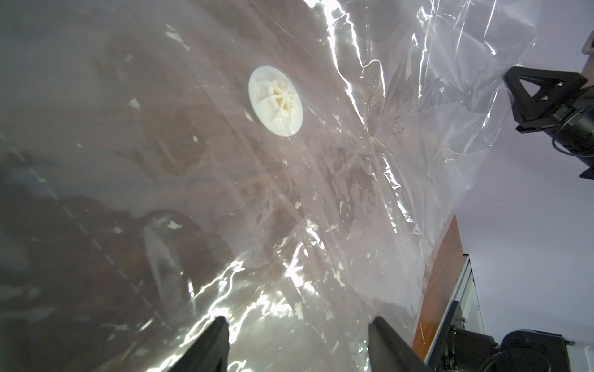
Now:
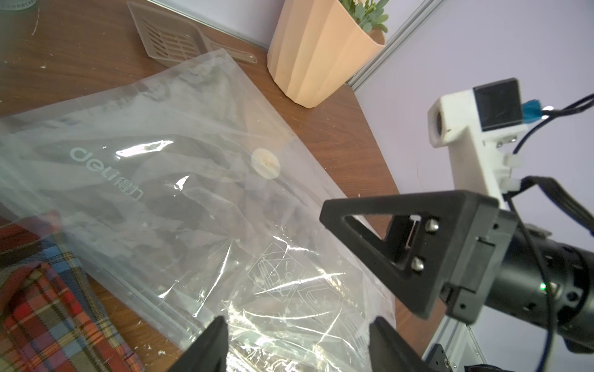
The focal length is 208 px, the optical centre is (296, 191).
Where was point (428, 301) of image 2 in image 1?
moved
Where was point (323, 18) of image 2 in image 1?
out of view
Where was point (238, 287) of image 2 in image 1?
[290, 238]
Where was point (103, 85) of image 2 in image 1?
out of view
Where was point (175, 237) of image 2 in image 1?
[198, 150]
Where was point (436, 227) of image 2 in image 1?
moved
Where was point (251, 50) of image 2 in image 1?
out of view
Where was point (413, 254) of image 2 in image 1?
moved
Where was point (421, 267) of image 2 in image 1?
moved
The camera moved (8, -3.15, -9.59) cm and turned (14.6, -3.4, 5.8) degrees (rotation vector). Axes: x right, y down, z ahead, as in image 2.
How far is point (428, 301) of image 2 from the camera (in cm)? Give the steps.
Match in image 1: it moved, so can't triangulate
Estimated depth ≈ 10.4 cm
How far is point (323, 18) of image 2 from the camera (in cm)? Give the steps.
Match in image 1: out of view, so can't triangulate
Estimated depth ≈ 31.6 cm
